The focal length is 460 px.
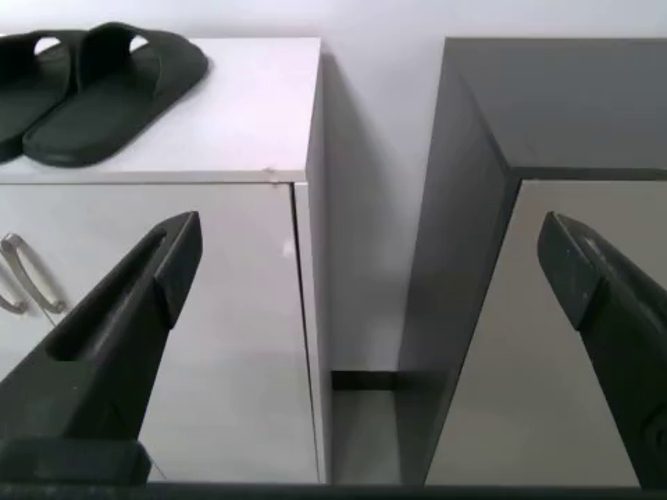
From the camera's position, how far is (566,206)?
0.361m

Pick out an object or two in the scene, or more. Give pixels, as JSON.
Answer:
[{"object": "black slippers", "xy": [64, 86]}]

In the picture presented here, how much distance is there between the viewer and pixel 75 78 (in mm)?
417

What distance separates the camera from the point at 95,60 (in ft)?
1.389

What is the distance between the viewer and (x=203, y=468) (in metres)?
0.678
